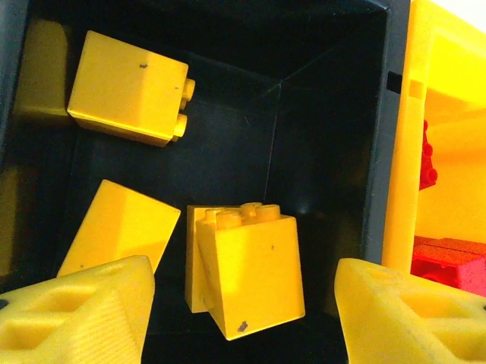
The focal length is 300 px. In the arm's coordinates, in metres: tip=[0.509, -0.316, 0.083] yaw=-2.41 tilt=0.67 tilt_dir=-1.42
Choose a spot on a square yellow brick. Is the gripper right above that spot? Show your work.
Square yellow brick: at (254, 265)
Going straight down, the gripper lands at: (234, 266)
Gap right in the image: about 0.008 m
Gap up in the image: about 0.000 m
Image right, in the arm's axes = (cos(yaw), sin(yaw)) = (cos(-2.41), sin(-2.41)) = (-0.744, -0.668)
Image up, in the arm's axes = (-sin(yaw), cos(yaw)) = (0.668, -0.744)
Move = gap right * image right + gap up * image up = 0.008 * (-0.744, -0.668) + 0.000 * (0.668, -0.744) = (-0.006, -0.005) m
New position = tip + move = (0.509, -0.316) + (-0.006, -0.005) = (0.503, -0.321) m
Length of the move = sqrt((-0.006)^2 + (-0.005)^2) = 0.008 m
Lined up (within 0.02 m)? 0.008 < 0.02, so yes
